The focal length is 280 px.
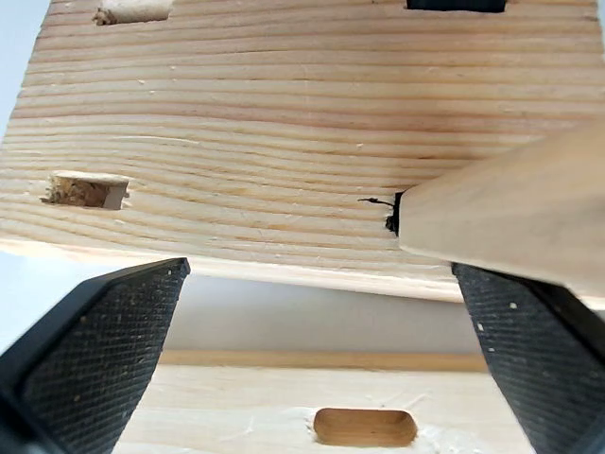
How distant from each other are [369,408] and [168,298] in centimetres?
8.4

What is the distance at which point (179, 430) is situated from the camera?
114mm

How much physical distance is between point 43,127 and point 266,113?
0.319 ft

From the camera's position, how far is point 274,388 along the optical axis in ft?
0.376

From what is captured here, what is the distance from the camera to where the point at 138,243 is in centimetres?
10.7

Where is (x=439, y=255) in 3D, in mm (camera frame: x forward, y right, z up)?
(83, 37, -3)

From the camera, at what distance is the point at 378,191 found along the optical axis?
0.100 meters

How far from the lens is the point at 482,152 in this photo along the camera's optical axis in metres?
0.098

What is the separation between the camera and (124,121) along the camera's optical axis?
11.7 cm

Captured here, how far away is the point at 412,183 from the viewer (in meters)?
0.100

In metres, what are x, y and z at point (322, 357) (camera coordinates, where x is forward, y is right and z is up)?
(0.118, 0.005, -0.047)

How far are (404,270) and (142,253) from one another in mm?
95

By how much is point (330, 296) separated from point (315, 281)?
0.077ft

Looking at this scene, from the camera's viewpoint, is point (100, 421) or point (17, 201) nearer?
point (100, 421)

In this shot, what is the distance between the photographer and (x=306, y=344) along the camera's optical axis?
0.123 metres

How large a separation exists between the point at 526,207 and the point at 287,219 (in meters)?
0.068

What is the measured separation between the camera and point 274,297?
13.0cm

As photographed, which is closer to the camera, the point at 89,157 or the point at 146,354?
the point at 146,354

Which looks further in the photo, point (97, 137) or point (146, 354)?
point (97, 137)

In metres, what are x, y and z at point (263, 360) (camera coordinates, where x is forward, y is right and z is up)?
(0.119, -0.020, -0.048)

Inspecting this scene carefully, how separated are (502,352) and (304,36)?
127 millimetres
